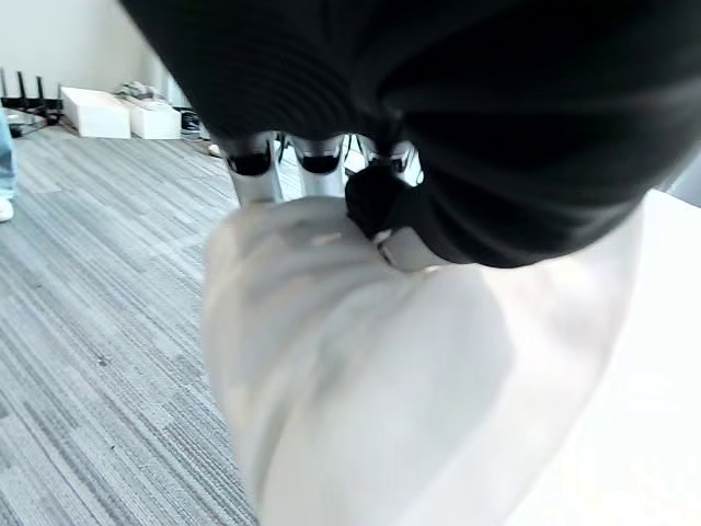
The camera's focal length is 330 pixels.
Determine whether the surface at (161, 393) is located at a distance greater than 50 cm from the camera. Return a boolean.
true
Estimate how far from the lens the surface at (82, 333) is.
about 76.3 cm
Tell me the distance from the camera to the surface at (146, 194).
about 127.3 cm
Give an estimate of the distance between the surface at (558, 380) and the surface at (85, 466).
about 75.5 cm
